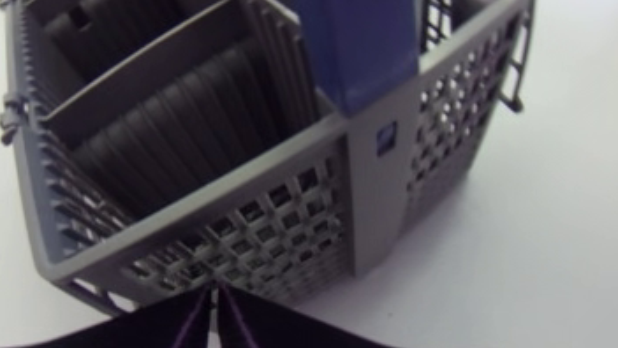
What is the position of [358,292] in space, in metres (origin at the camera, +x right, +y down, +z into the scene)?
(0.023, 0.051, 0.170)

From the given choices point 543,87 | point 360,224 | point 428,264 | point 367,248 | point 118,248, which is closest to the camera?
point 118,248

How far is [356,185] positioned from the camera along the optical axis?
0.107 metres

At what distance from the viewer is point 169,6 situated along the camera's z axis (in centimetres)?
21.4

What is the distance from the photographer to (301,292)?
0.161 metres

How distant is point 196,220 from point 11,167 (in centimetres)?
25.4

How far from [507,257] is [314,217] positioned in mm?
109

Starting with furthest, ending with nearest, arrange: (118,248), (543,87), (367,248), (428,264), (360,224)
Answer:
(543,87), (428,264), (367,248), (360,224), (118,248)

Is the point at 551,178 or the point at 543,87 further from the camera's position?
the point at 543,87

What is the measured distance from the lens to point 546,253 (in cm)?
16.5

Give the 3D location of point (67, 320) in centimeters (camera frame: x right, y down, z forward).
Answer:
(-12.8, 8.1, 17.7)

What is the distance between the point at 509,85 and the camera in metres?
0.214

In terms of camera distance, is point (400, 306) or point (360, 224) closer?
point (360, 224)

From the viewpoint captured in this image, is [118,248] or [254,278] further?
[254,278]

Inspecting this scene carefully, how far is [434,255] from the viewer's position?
17.4 cm

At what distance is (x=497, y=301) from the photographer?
159mm

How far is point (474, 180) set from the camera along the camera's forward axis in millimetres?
189

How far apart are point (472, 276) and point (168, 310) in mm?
138

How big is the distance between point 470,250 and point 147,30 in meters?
0.212

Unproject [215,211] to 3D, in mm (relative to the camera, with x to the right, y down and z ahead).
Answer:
(-21, 8, 86)

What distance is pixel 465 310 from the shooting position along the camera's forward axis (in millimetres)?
160

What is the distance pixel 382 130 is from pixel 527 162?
0.442 ft

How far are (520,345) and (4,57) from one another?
50.7 cm
